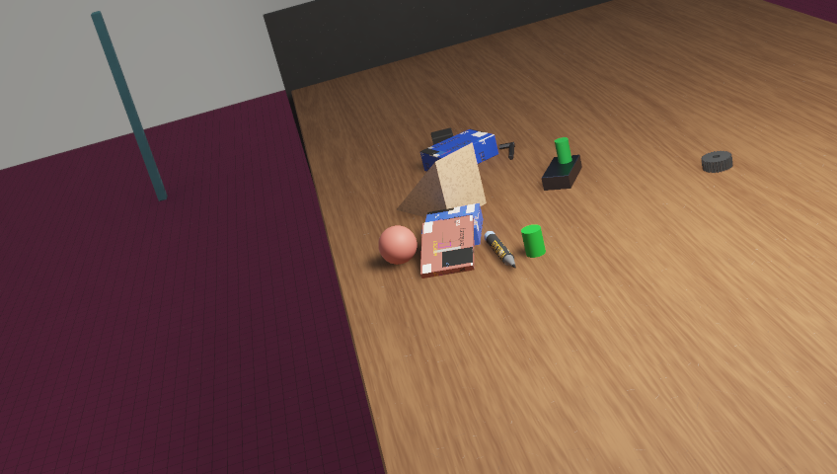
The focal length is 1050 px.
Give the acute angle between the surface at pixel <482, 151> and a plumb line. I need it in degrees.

0

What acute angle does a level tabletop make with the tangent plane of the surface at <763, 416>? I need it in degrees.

0

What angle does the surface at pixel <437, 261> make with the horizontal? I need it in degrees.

18

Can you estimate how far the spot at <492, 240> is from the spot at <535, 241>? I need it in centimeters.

6

